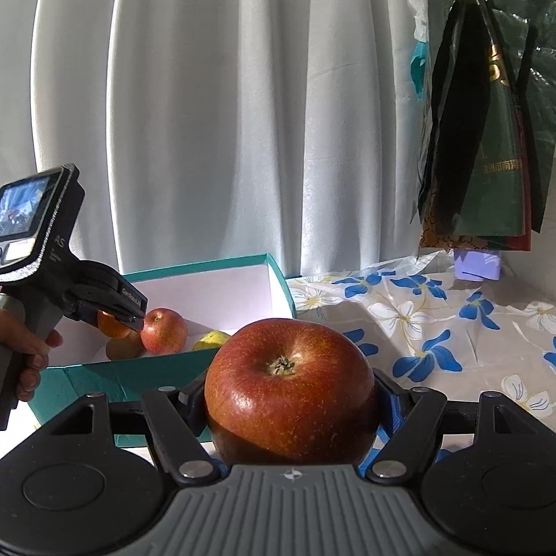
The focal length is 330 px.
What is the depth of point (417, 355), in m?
0.382
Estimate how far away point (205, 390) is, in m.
0.102
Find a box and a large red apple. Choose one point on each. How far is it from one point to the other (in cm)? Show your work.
Box: pixel (226, 295), depth ≈ 44.5 cm
Large red apple: pixel (292, 391), depth ≈ 9.0 cm
Difference in the image plane ≈ 9.4 cm
Depth difference = 44.5 - 9.0 = 35.5 cm
Total distance = sqrt(difference in the image plane^2 + depth difference^2) = sqrt(9.4^2 + 35.5^2) = 36.7 cm
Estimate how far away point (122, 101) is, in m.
0.404
